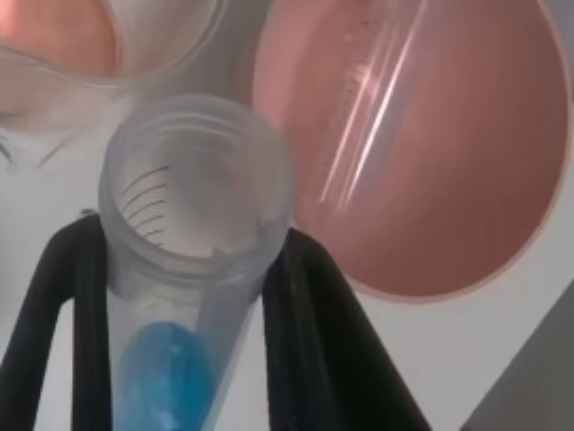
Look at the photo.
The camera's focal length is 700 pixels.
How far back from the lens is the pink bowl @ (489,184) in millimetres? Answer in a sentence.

The pink bowl @ (489,184) sits about 340 mm away.

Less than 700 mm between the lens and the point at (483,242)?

yes

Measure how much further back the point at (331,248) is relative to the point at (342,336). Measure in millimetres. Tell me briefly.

Something like 233 mm.

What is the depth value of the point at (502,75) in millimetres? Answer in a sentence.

I'd say 339 mm.

